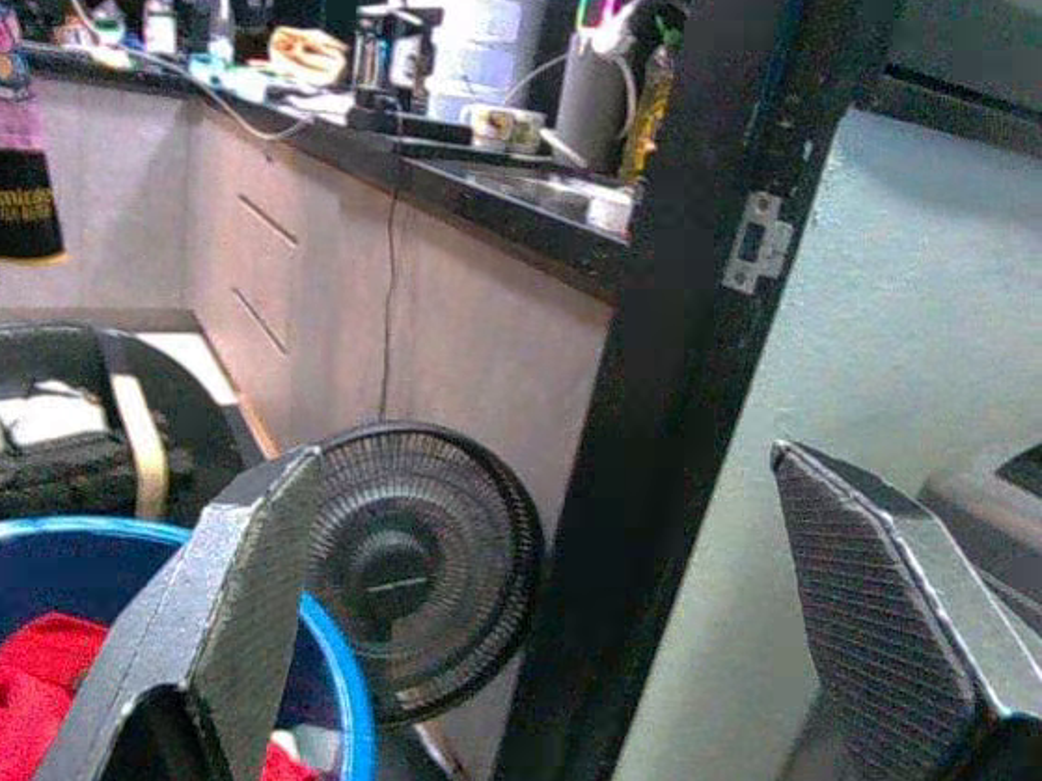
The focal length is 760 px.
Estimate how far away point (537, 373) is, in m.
0.79
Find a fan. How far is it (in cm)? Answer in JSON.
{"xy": [427, 528], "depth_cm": 77.8}
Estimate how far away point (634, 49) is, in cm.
131.2
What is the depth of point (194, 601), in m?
0.07
